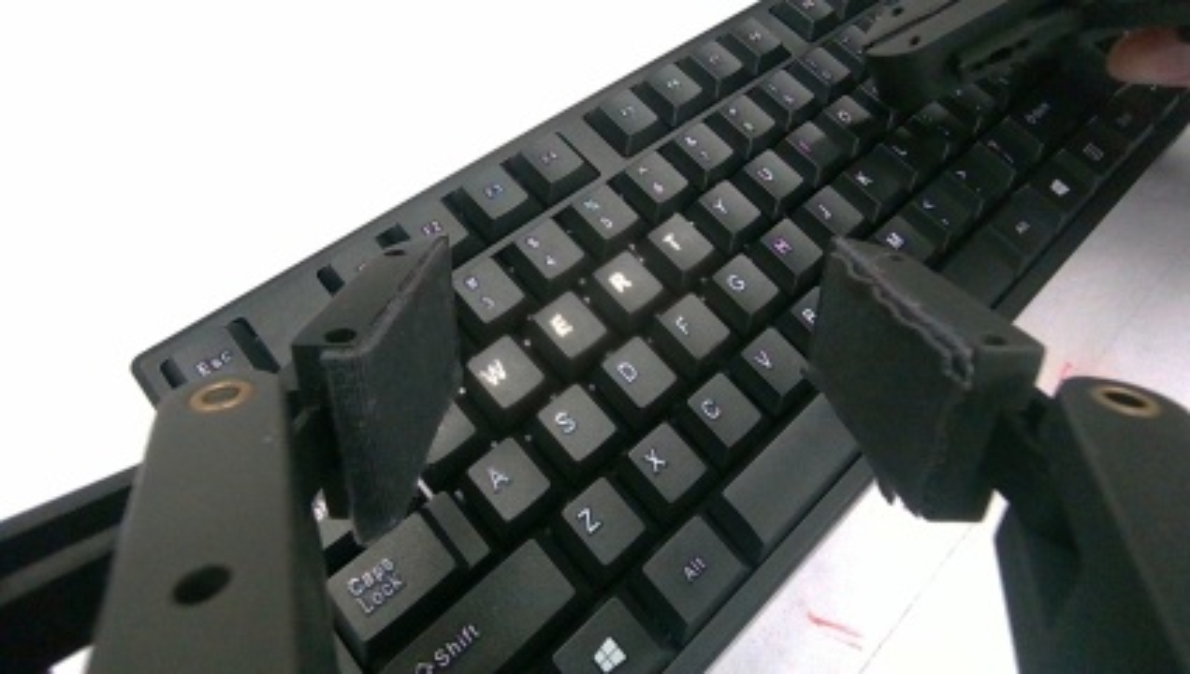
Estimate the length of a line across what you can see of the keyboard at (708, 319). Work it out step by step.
Physical size ~ 13.1 cm
Endpoints: (582, 101), (829, 529)
Size in pixels = sqrt((829 - 582)**2 + (529 - 101)**2) = 494 px
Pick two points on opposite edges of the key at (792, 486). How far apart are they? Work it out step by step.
Physical size ~ 1.5 cm
Endpoints: (760, 456), (811, 504)
Size in pixels = sqrt((811 - 760)**2 + (504 - 456)**2) = 70 px
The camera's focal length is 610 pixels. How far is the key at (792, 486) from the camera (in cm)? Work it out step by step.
Depth = focal length * physical size / size in pixels = 610 * 1.5 / 70 = 13.1 cm
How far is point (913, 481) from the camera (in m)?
0.082
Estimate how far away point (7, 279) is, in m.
0.153
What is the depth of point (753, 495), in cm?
13.2
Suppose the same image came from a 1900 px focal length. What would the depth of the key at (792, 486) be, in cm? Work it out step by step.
Depth = focal length * physical size / size in pixels = 1900 * 1.5 / 70 = 40.7 cm
